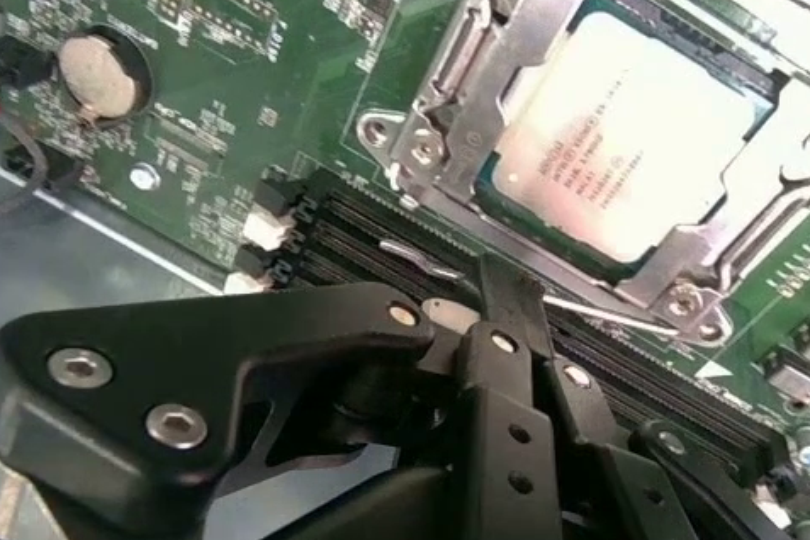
the cpu @ (632, 141) grip opening (centimeters): 4.4
viewer distance to the motherboard @ (250, 28) (centimeters): 15.2
